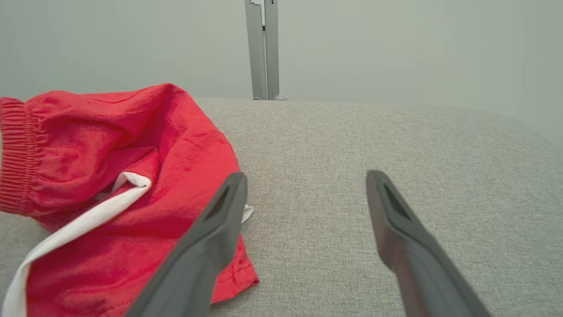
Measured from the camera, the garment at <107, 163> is 222 mm away.
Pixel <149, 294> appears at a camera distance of 66 mm.
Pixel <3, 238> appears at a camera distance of 229 mm.
